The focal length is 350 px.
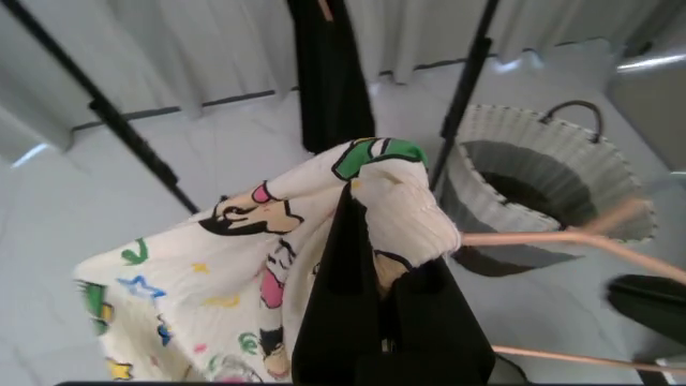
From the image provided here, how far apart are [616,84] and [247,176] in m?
1.635

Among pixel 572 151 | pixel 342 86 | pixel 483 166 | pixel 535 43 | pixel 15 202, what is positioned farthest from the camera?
pixel 535 43

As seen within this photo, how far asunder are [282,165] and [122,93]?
2.431 feet

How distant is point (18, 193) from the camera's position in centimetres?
137.6

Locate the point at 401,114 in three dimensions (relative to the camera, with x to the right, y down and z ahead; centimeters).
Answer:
(26.2, -35.1, 152.7)

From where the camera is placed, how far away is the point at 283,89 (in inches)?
61.16

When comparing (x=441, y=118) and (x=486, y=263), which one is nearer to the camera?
(x=486, y=263)

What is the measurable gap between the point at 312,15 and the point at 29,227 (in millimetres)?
1428

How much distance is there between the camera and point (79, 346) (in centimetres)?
111.8

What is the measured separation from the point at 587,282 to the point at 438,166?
672 mm

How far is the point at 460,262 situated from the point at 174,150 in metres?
1.213

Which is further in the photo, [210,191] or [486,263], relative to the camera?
[210,191]

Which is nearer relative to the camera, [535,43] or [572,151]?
[572,151]

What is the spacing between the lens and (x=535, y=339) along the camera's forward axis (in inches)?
42.90

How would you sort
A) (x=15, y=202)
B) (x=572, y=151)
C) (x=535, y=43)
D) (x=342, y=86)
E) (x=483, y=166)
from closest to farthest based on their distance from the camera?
(x=342, y=86) → (x=572, y=151) → (x=483, y=166) → (x=15, y=202) → (x=535, y=43)

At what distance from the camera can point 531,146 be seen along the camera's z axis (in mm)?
1035

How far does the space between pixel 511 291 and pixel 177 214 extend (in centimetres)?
122.5

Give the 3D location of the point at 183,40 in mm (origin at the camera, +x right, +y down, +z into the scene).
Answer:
(-588, -578, 1295)

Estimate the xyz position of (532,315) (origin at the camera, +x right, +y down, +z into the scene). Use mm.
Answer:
(616, 391, 1123)

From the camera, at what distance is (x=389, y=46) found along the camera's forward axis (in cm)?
145.6

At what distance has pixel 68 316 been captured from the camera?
115.9 cm

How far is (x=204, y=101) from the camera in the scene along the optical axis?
154.6cm

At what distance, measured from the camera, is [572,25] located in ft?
5.243
